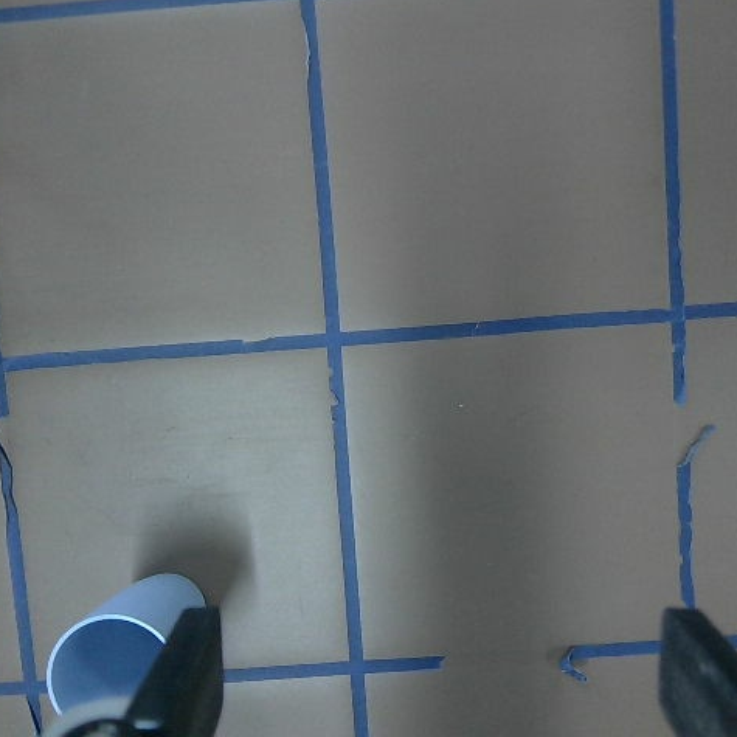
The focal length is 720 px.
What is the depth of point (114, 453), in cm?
51.5
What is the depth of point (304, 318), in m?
0.506
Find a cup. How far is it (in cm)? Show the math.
Location: (104, 655)
Opposite edges: (51, 700), (196, 588)
Size in pixels = √((196 − 51)² + (700 − 588)²) = 183 px
True size ≈ 11.3 cm
Distance from the camera = focal length × true size / size in pixels = 720 × 11.3 / 183 = 44.5 cm
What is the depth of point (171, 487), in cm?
51.7
